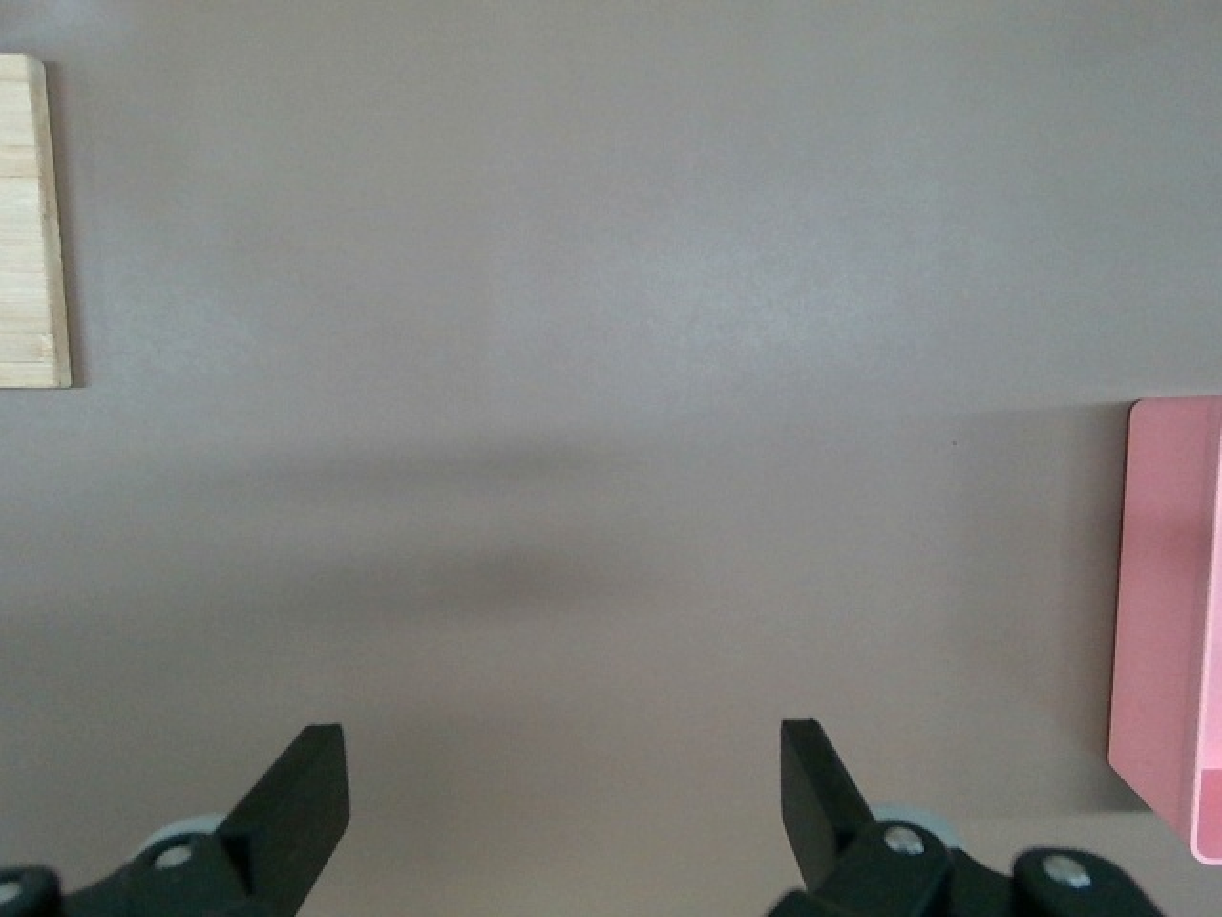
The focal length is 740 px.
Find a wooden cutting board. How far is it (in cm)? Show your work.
Pixel: (29, 222)
Edges: (37, 60), (37, 388)
Size in pixels = 388 − 60 = 328 px
True size ≈ 23.5 cm
Depth = focal length × true size ÷ size in pixels = 740 × 23.5 ÷ 328 = 53.0 cm
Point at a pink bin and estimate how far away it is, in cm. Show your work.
Pixel: (1167, 595)
Edges: (1164, 398), (1164, 818)
Size in pixels = 818 − 398 = 420 px
True size ≈ 30.0 cm
Depth = focal length × true size ÷ size in pixels = 740 × 30.0 ÷ 420 = 52.9 cm
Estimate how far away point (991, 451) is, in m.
0.56
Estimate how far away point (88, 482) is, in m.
0.57
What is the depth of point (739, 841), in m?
0.60
